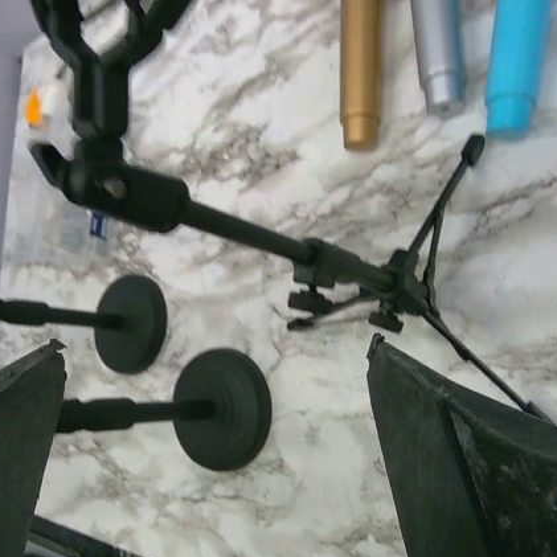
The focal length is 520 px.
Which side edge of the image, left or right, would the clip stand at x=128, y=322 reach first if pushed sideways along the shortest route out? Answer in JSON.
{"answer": "left"}

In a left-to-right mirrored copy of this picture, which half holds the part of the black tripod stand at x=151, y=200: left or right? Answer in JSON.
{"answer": "right"}

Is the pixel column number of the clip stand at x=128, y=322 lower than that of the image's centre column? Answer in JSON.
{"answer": "yes"}

